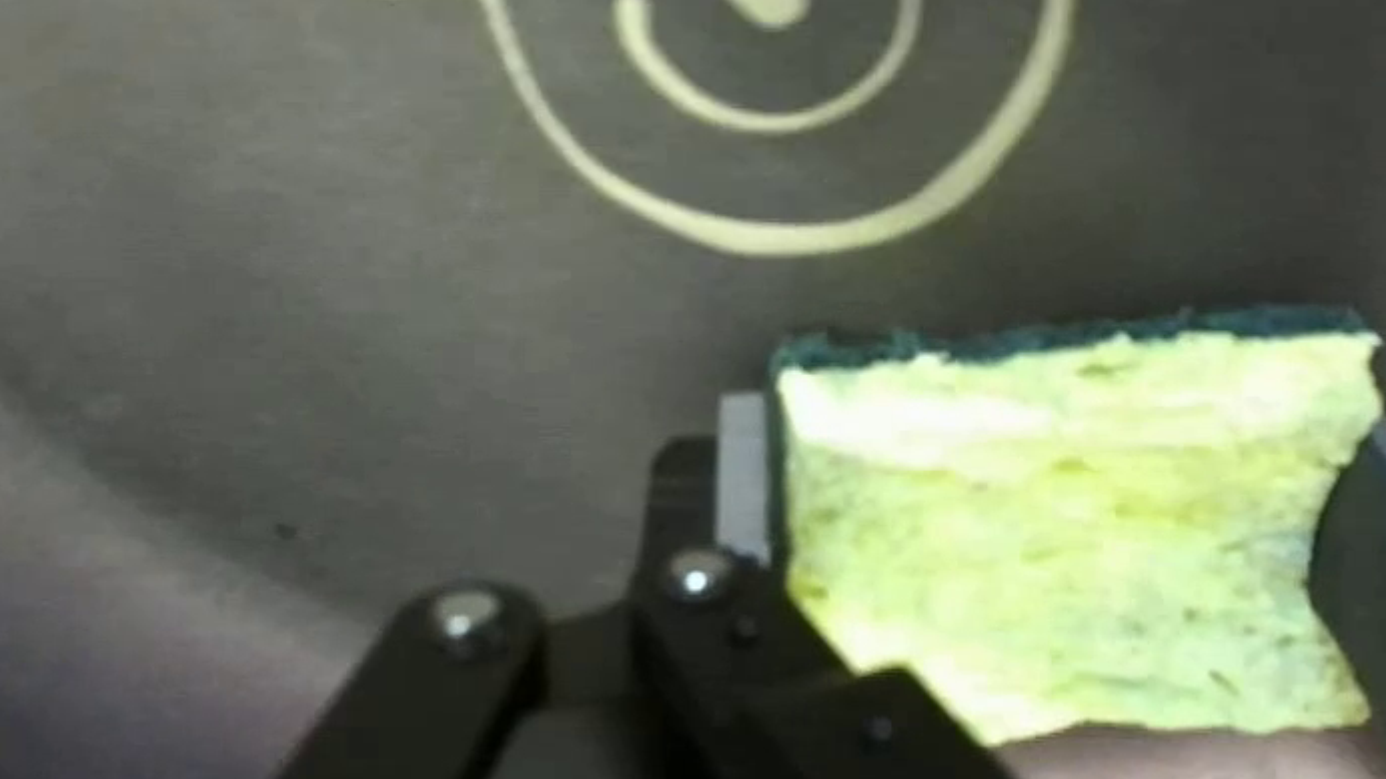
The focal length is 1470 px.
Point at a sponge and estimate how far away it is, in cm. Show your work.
Position in the image: (1084, 533)
Opposite edges: (1075, 331), (1093, 725)
Size in the image = sqrt((1093 - 1075)^2 + (725 - 331)^2) = 394 px
Real size ≈ 4.4 cm
Depth = focal length * real size / size in the image = 1470 * 4.4 / 394 = 16.4 cm
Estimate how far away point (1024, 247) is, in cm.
16.0
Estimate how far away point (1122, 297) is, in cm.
16.3
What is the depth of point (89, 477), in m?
0.19
